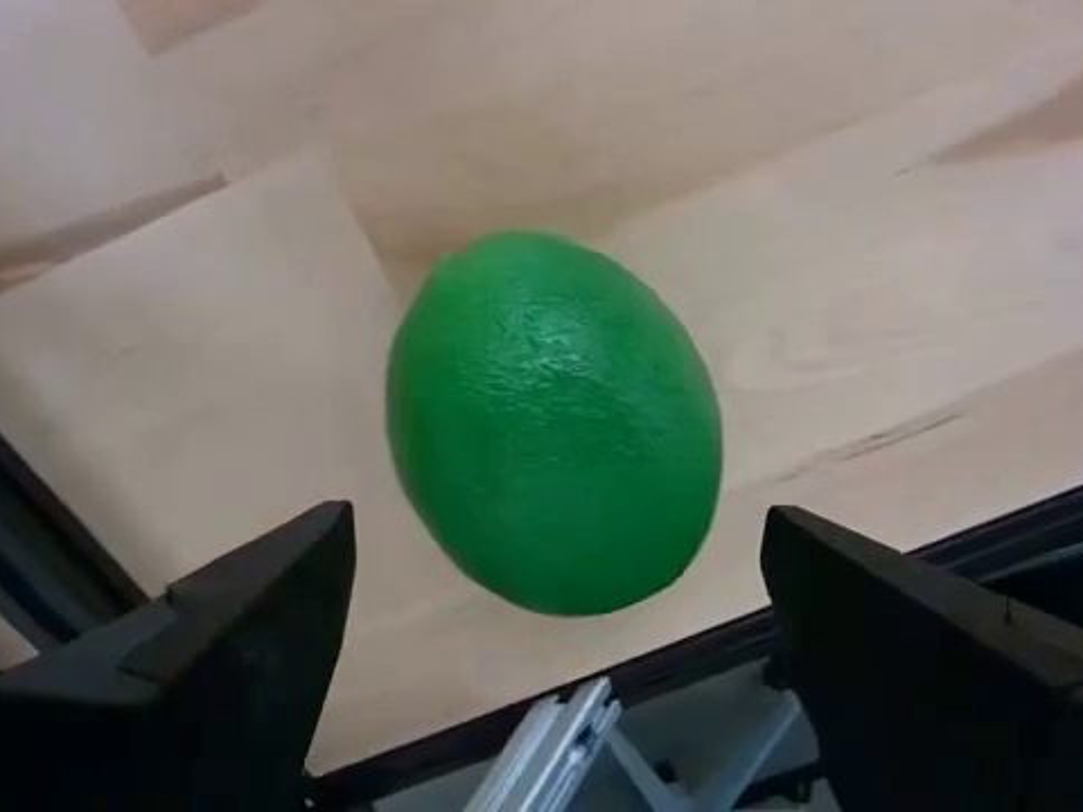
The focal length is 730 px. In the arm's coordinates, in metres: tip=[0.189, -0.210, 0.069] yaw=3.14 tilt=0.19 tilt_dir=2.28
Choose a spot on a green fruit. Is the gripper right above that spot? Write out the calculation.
Green fruit: at (553, 420)
Going straight down, the gripper lands at: (549, 458)
Offset right in the picture ≈ 0.001 m
Offset up in the picture ≈ 0.006 m
Picture right, in the arm's axes = (cos(yaw), sin(yaw)) = (cos(3.14), sin(3.14)) = (-1.000, 0.002)
Picture up, in the arm's axes = (-sin(yaw), cos(yaw)) = (-0.002, -1.000)
Move = offset right * picture right + offset up * picture up = 0.001 * (-1.000, 0.002) + 0.006 * (-0.002, -1.000) = (-0.001, -0.006) m
New position = tip + move = (0.189, -0.210) + (-0.001, -0.006) = (0.188, -0.216) m
Distance to move = sqrt((-0.001)^2 + (-0.006)^2) = 0.006 m
Lined up (within 0.02 m)? 0.006 < 0.02, so yes
